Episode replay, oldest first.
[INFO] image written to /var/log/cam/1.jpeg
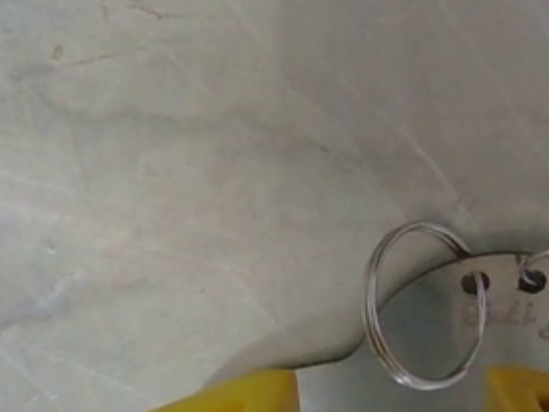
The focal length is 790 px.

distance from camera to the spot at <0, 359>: 0.13m.
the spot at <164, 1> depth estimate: 0.10m.
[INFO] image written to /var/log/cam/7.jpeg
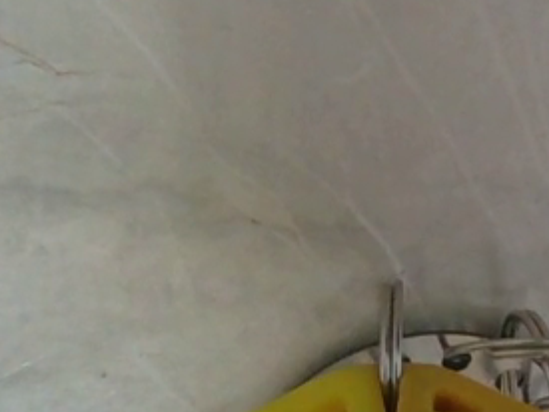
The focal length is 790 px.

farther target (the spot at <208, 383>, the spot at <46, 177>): The spot at <208, 383>.
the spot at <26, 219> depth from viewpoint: 0.09m.
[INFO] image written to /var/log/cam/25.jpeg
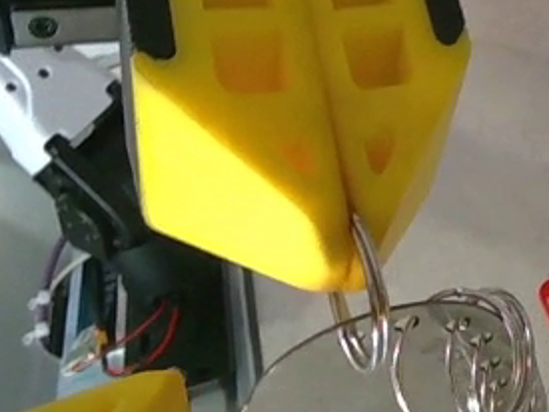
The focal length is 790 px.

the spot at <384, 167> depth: 0.11m.
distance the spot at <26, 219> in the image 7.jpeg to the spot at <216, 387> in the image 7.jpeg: 0.04m.
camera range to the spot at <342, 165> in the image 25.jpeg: 0.11m.
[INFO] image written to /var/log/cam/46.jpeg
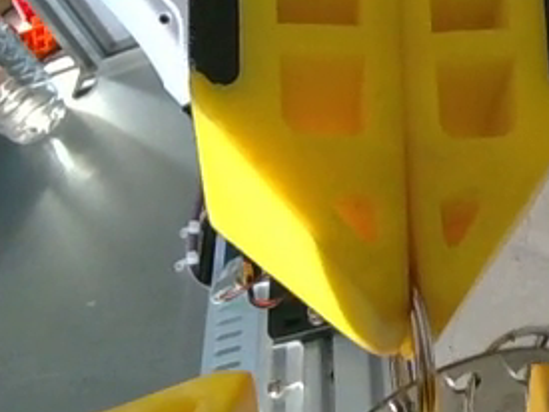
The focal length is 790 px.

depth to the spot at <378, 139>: 0.09m.
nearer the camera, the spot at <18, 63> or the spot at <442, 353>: The spot at <442, 353>.
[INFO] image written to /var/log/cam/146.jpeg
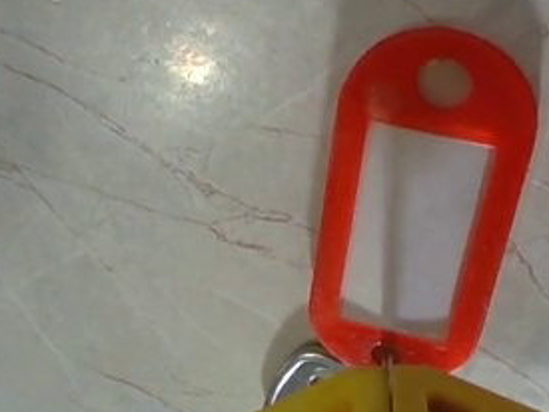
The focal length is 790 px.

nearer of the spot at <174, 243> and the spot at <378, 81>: The spot at <378, 81>.
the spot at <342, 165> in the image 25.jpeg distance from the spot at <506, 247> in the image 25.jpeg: 0.41m.
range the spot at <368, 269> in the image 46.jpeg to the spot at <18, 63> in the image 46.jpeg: 0.70m.
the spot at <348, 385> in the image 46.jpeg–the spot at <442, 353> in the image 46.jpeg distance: 0.06m.
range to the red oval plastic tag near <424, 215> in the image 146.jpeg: 0.09m.
